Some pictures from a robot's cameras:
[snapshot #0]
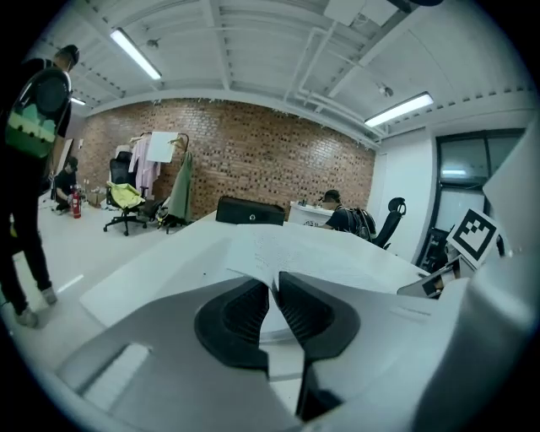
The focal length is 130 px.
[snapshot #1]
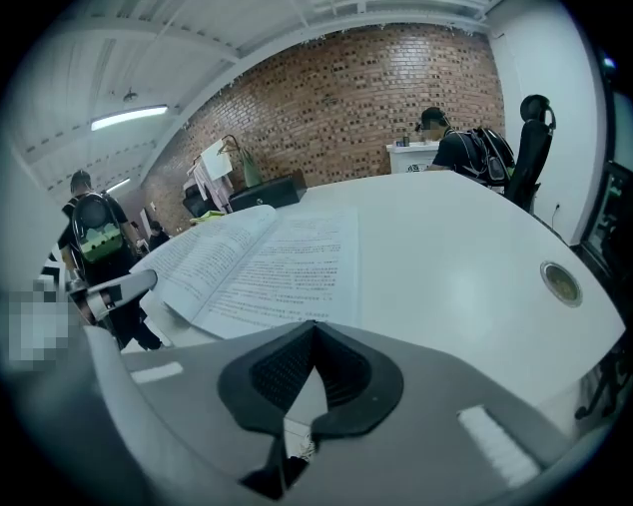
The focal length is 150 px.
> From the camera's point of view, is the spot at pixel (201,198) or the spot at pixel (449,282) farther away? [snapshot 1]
The spot at pixel (201,198).
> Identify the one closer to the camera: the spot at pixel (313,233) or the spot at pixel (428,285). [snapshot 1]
The spot at pixel (428,285).
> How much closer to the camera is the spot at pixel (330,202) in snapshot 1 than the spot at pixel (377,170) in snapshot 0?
1.92 m.
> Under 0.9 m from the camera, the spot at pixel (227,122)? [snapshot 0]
No.
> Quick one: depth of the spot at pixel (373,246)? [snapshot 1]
0.19 m.
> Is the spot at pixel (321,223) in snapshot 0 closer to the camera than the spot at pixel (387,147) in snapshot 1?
No.
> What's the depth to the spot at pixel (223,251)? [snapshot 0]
0.23 m.
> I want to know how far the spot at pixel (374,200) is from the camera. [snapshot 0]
2.33 m.
